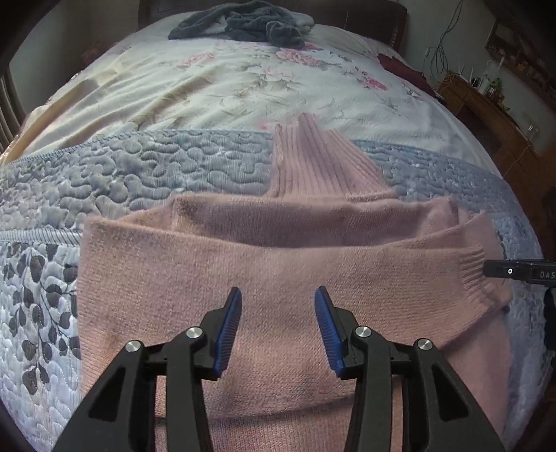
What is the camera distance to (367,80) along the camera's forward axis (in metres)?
0.484

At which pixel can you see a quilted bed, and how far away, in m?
[104, 181], 0.174 m

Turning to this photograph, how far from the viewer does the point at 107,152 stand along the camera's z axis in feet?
0.615

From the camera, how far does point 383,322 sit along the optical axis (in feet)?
0.525

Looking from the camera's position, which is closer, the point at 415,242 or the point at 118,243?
the point at 118,243

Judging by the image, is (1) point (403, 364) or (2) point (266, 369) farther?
(2) point (266, 369)

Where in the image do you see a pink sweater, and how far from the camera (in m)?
(278, 264), 0.171 m

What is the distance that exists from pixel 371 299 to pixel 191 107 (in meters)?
0.353

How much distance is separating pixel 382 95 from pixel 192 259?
610mm

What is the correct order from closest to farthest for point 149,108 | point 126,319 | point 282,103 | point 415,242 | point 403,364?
point 403,364 < point 126,319 < point 415,242 < point 149,108 < point 282,103

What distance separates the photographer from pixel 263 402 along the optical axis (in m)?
0.111

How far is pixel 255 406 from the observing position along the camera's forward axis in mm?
108

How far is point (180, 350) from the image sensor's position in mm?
63

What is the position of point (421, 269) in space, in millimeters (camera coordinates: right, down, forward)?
(156, 35, 192)

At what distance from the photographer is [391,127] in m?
0.350

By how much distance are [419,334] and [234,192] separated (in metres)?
0.237

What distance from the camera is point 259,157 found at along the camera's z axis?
9.71 inches

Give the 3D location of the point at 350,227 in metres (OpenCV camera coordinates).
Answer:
(0.072, -0.009, 0.203)

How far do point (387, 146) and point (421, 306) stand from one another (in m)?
0.270
